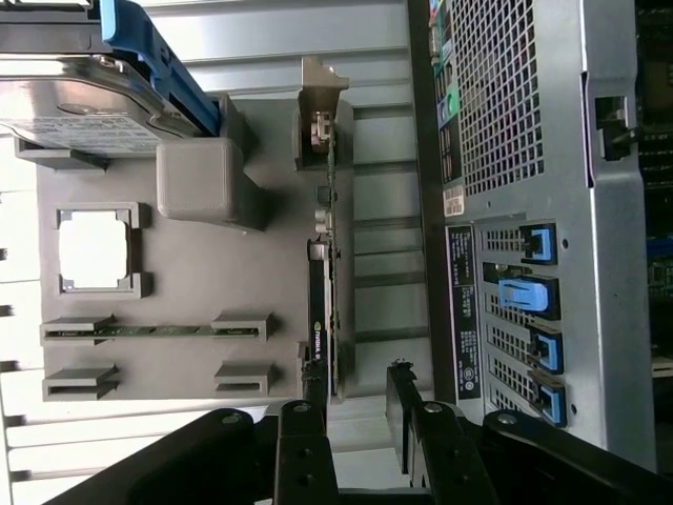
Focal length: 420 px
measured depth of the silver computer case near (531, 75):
156 millimetres.
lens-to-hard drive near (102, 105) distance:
171 millimetres.
